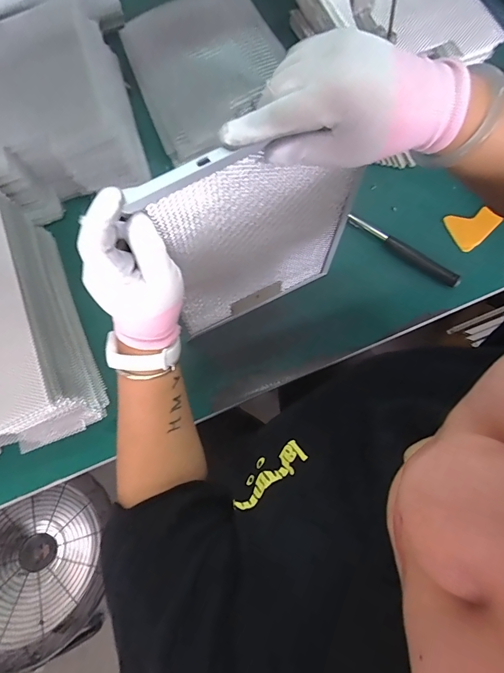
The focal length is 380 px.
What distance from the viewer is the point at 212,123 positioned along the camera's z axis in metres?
0.652

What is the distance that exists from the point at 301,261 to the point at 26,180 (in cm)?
44.2

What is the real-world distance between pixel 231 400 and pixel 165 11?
2.425ft

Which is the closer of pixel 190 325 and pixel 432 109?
pixel 432 109

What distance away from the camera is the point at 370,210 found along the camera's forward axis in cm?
67.6

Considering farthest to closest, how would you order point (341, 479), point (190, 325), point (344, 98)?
point (190, 325), point (341, 479), point (344, 98)

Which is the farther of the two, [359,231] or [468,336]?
[468,336]

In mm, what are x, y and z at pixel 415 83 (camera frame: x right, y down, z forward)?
(112, -173, 256)

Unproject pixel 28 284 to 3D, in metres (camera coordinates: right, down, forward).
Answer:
(-0.294, -0.069, 0.495)

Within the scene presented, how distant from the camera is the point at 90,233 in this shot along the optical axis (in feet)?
0.807

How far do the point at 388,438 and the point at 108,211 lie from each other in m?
0.262

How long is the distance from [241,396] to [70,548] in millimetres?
733

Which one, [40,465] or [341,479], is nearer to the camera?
[341,479]

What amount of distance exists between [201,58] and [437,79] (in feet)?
1.802

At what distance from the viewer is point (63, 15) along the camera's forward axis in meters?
0.633

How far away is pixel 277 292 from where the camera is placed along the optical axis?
587 mm

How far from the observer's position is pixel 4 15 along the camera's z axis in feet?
2.283

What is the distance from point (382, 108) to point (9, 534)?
3.584ft

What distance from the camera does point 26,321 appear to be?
460 mm

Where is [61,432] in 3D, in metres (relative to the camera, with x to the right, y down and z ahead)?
(-0.262, 0.133, 0.517)

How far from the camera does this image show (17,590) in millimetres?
848

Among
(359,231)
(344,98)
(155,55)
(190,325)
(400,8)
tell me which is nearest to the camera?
(344,98)

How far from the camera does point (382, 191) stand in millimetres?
637
